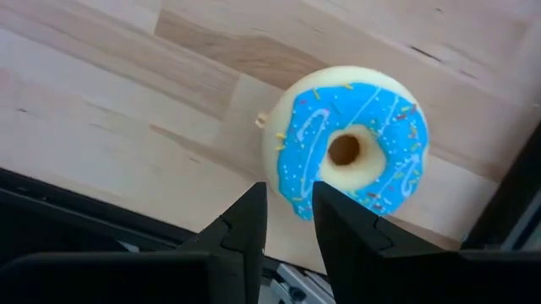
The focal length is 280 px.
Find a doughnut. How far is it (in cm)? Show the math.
Location: (347, 129)
Edges: (262, 146), (428, 137)
Size in the image = sqrt((428 - 262)**2 + (146 - 137)**2) = 166 px
Physical size ~ 7.8 cm
Distance from the camera = focal length * physical size / size in the image = 280 * 7.8 / 166 = 13.2 cm
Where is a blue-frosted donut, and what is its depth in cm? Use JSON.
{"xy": [331, 108], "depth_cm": 11.8}
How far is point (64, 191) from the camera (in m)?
0.154
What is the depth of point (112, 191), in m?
0.157
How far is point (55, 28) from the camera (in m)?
0.133
